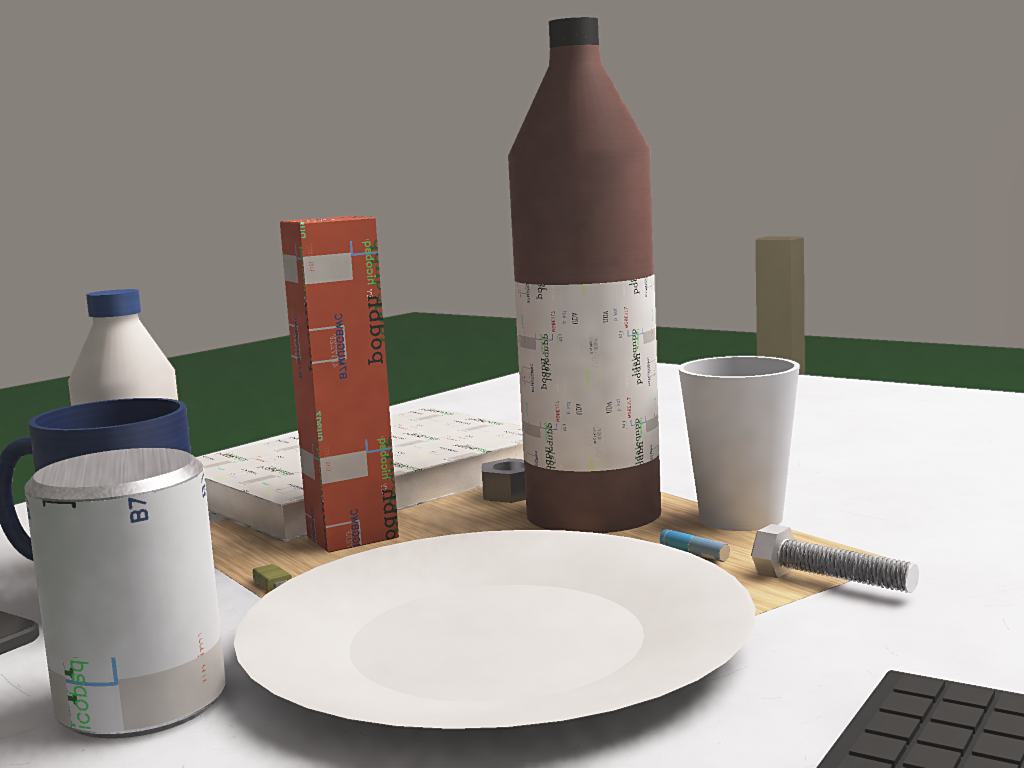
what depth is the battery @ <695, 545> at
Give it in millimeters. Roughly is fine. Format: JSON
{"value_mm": 693}
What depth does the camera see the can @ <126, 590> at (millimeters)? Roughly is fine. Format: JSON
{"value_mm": 496}
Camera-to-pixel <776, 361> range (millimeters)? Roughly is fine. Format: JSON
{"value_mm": 763}
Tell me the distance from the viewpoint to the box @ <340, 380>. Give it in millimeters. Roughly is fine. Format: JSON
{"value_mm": 726}
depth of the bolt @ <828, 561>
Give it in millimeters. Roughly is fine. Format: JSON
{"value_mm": 633}
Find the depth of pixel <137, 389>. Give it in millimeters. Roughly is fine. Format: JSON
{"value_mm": 704}
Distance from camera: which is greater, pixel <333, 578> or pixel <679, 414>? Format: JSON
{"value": "pixel <679, 414>"}
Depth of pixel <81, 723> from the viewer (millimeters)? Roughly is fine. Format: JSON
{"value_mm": 508}
